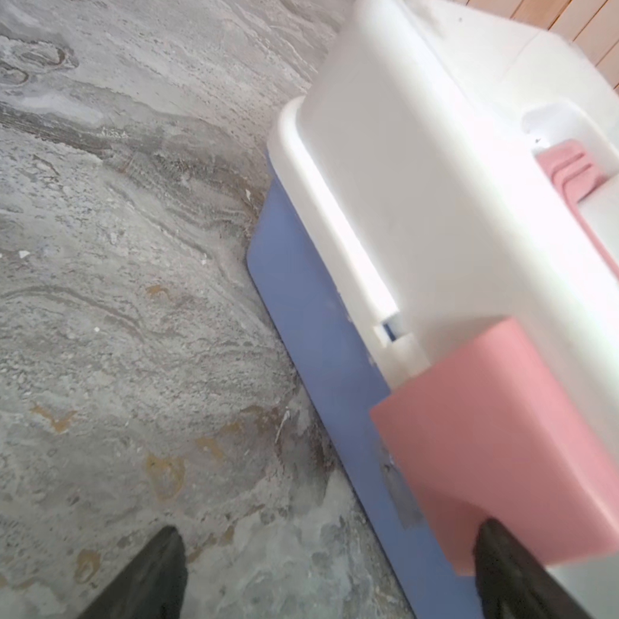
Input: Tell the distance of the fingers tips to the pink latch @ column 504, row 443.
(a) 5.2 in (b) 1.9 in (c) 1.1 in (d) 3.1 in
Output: b
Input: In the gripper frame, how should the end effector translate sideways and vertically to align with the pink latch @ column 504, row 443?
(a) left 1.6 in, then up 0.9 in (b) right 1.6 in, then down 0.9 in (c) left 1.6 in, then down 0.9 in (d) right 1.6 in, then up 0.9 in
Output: d
